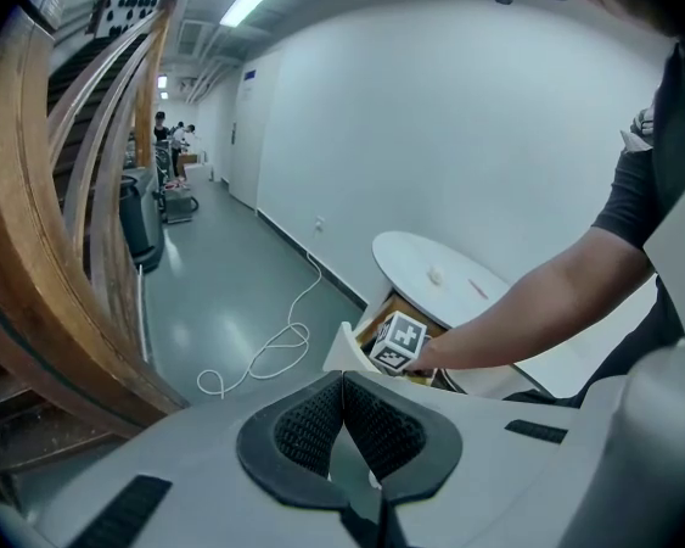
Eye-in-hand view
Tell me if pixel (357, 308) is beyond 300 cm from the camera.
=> no
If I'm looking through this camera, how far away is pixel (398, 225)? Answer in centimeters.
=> 102.3 cm
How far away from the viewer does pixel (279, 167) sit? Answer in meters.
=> 1.664 m
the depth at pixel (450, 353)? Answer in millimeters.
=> 279 mm
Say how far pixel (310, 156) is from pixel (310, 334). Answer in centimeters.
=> 134.8 cm
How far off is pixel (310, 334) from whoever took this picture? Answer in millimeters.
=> 1089 mm
